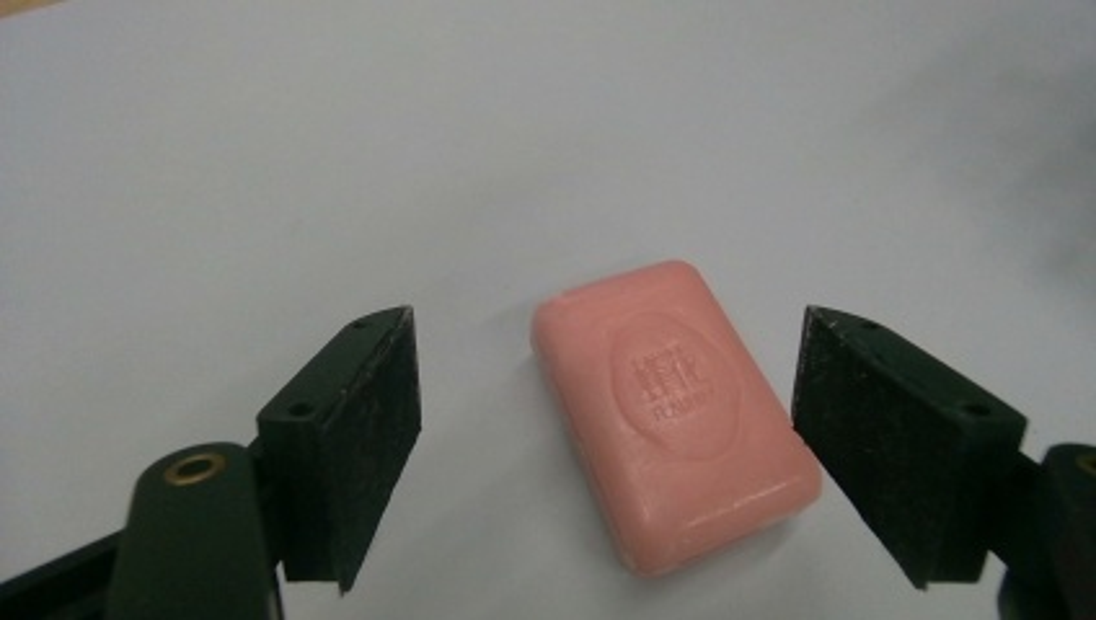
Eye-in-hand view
What's the pink soap bar's width? No need to be exact. -> about 52 mm
How long is the pink soap bar from one end to the other? No need to be exact. -> about 74 mm
Find the distance between the pink soap bar and the camera. No need to be exact. -> about 135 mm
